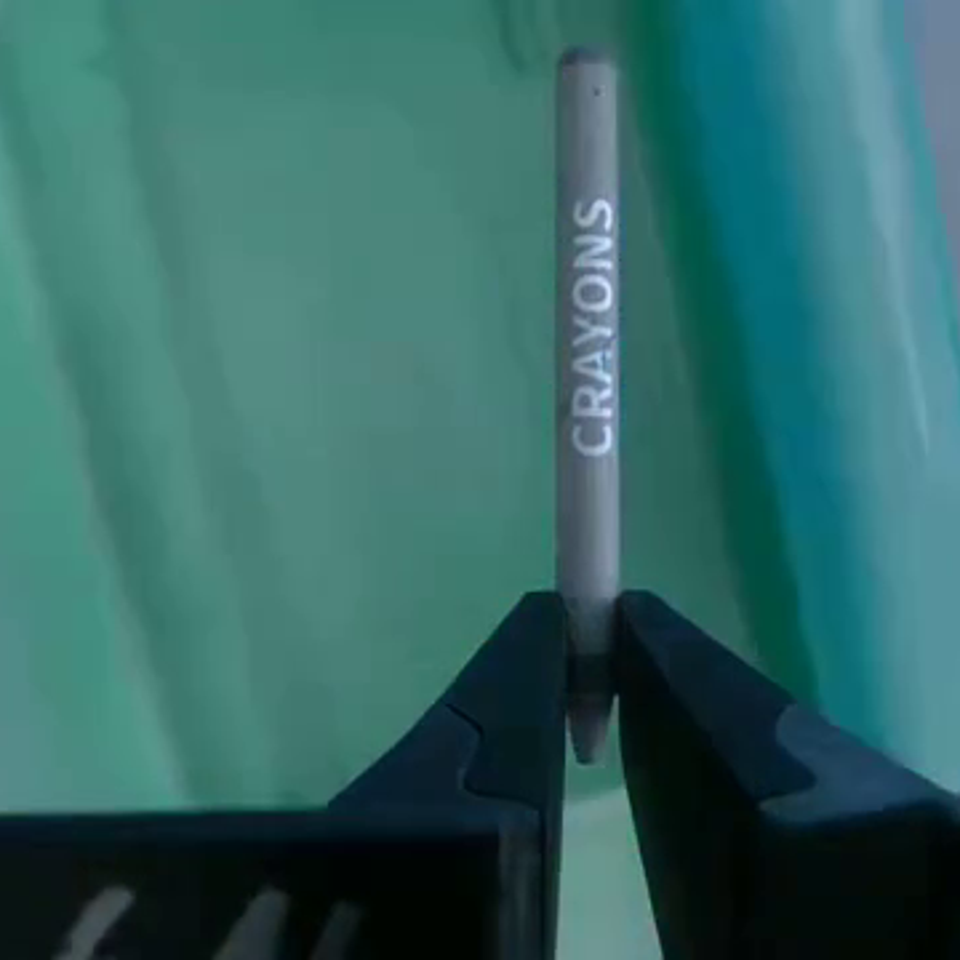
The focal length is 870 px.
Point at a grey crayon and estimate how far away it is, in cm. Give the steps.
Pixel: (585, 348)
Edges: (588, 52), (588, 761)
Apparent span = 761 - 52 = 709 px
Actual span ≈ 8.5 cm
Depth = focal length * actual span / apparent span = 870 * 8.5 / 709 = 10.4 cm
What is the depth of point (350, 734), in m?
0.16
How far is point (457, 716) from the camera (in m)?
0.07
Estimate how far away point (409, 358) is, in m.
0.16
